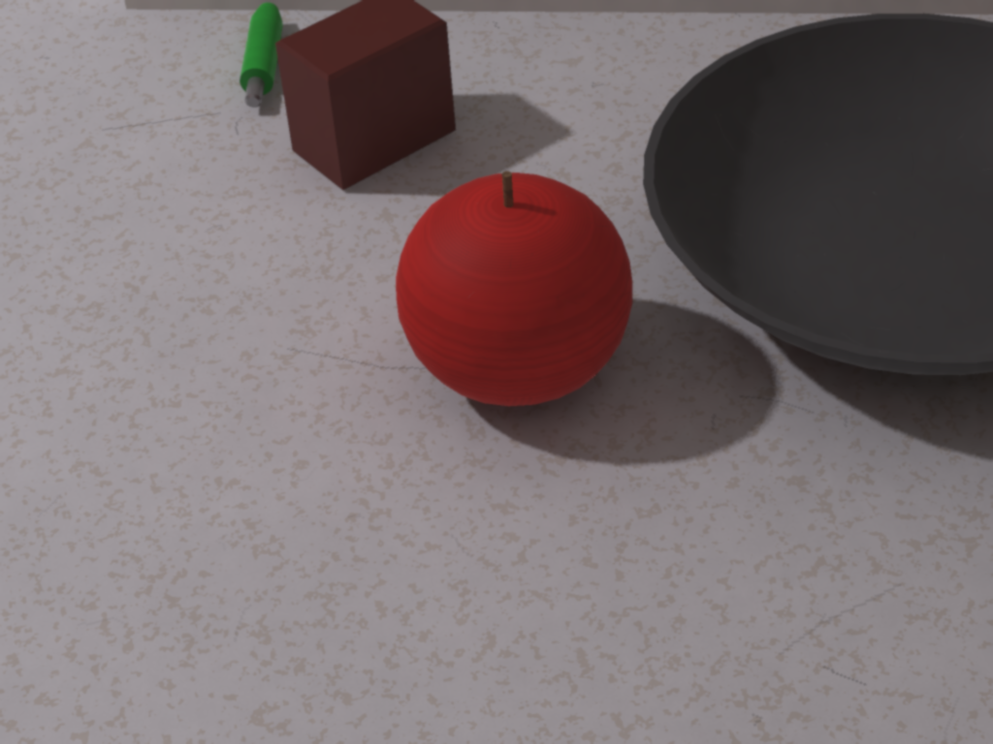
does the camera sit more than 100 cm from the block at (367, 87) No.
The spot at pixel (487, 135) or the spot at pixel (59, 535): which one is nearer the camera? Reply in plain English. It's the spot at pixel (59, 535).
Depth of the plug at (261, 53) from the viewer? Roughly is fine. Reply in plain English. It's about 65 cm away.
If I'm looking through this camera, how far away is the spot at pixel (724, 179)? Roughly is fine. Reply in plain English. I'd say 59 cm.
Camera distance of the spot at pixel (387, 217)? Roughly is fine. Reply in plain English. 60 cm.
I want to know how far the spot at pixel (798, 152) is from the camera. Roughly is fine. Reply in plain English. Approximately 60 cm.
